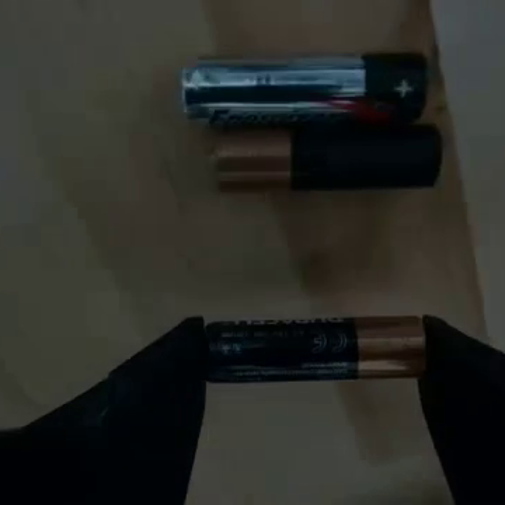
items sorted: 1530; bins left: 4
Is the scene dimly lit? Yes, it's quite dark.
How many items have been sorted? 1530 items
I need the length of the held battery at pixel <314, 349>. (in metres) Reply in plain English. 0.044 m, roughly.
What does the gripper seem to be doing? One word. Grasping
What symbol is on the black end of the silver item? There is a light-coloured plus sign on it.
